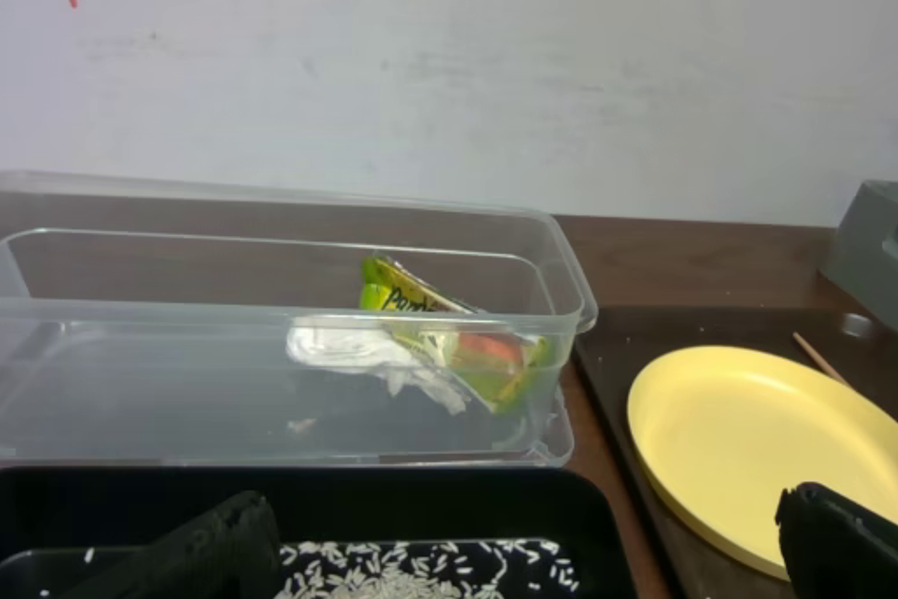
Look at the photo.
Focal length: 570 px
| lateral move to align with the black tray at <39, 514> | 200 mm left. |
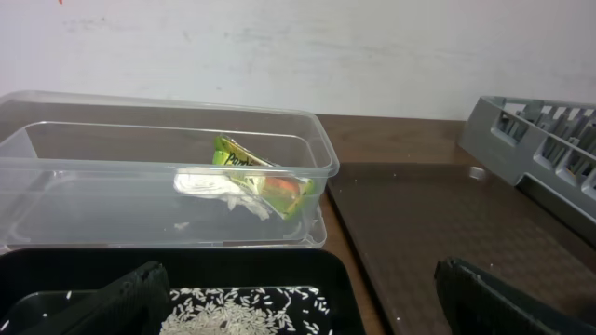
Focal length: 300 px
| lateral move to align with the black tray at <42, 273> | 200 mm left. |
